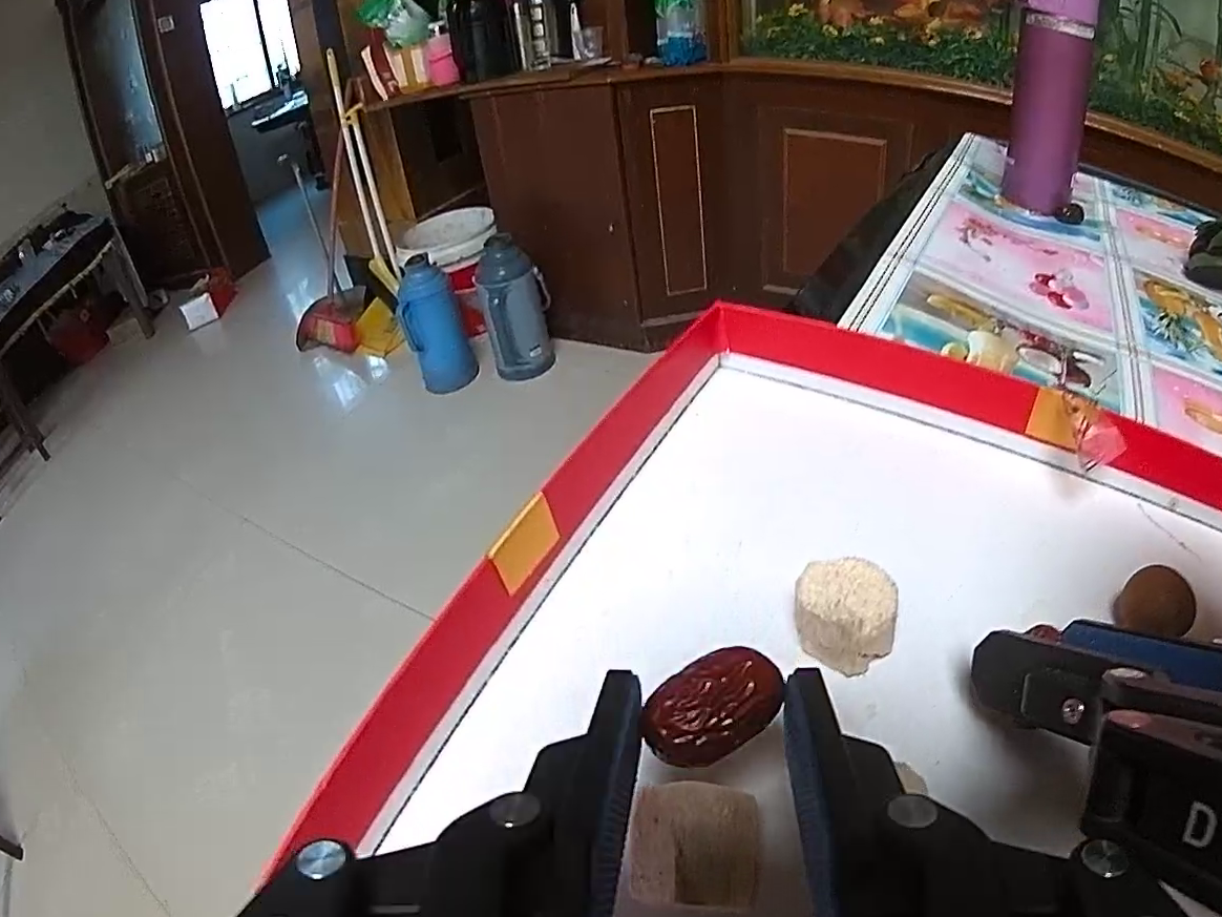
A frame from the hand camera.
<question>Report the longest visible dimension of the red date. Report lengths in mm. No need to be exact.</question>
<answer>28 mm</answer>
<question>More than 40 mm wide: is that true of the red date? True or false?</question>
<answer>False</answer>
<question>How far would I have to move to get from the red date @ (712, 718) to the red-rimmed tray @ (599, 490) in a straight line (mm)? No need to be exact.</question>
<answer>99 mm</answer>
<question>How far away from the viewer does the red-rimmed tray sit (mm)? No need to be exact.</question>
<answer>194 mm</answer>
